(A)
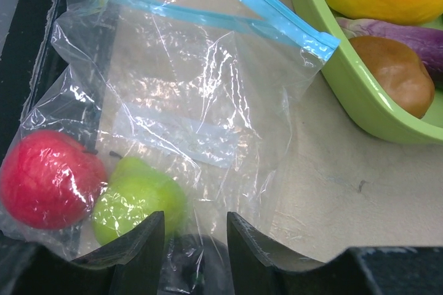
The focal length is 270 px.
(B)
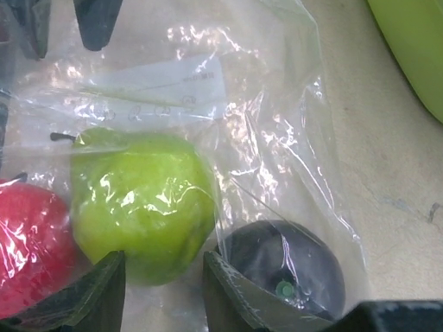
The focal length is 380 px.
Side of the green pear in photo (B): left.
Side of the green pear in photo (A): left.
